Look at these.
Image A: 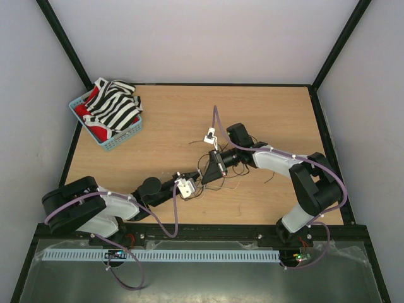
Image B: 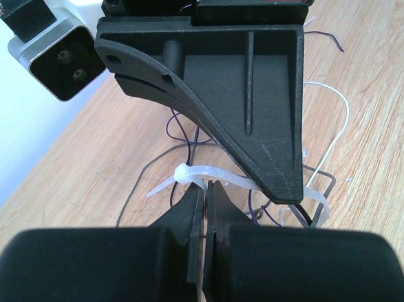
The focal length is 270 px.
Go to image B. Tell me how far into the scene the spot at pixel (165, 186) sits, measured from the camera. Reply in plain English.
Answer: I'd say 34.6 centimeters.
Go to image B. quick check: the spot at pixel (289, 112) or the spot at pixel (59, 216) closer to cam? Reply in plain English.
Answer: The spot at pixel (289, 112), it seems.
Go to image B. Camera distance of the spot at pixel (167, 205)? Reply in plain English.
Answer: The depth is 32.6 centimeters.
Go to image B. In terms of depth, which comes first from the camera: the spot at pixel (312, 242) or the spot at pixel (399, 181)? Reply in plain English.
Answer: the spot at pixel (312, 242)
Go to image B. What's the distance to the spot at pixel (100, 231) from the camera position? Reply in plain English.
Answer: The depth is 3.4 centimeters.
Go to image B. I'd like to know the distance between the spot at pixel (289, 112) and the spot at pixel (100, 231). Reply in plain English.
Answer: I get 11.0 centimeters.
